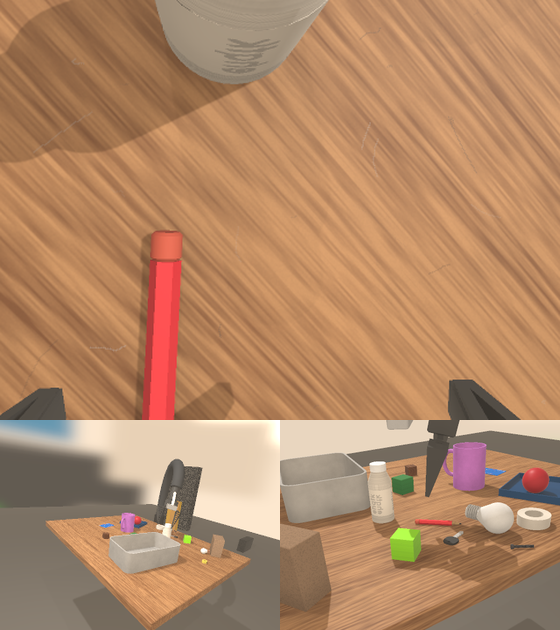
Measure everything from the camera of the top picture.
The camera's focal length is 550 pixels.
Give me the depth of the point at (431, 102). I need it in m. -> 0.185
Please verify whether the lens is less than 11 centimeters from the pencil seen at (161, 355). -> No
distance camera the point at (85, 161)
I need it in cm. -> 17.0
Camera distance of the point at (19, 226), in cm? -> 16.9
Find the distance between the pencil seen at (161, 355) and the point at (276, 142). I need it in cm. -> 7.4
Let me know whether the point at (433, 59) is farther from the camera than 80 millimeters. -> Yes
